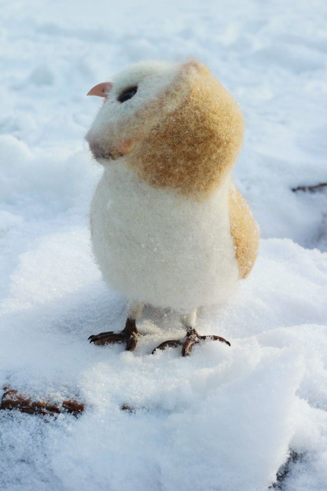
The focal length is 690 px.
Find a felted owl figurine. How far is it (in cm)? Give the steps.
Pixel: (169, 194)
Edges: (164, 64), (184, 354)
Apparent span = sqrt((184 - 164)^2 + (354 - 64)^2) = 291 px
Actual span ≈ 12.0 cm
Depth = focal length * actual span / apparent span = 690 * 12.0 / 291 = 28.5 cm
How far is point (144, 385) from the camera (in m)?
0.278
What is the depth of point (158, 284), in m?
0.290
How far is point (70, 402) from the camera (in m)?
0.269
